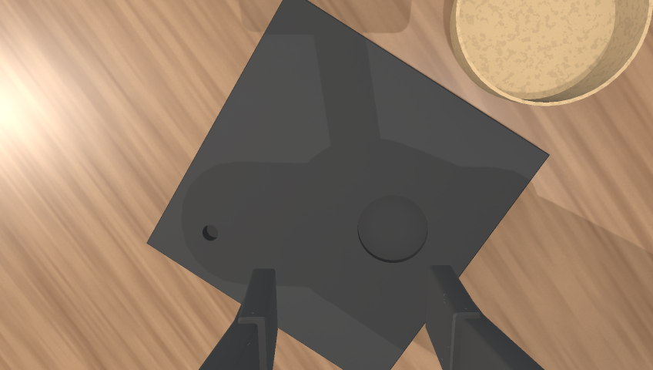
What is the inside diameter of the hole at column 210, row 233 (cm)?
0.7
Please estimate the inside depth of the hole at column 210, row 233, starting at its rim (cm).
0.5
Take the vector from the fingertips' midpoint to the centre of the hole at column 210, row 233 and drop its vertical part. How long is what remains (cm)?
6.5
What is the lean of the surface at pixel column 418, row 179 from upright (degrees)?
90
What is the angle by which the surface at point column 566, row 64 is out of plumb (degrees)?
90
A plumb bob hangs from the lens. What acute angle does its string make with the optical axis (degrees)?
12
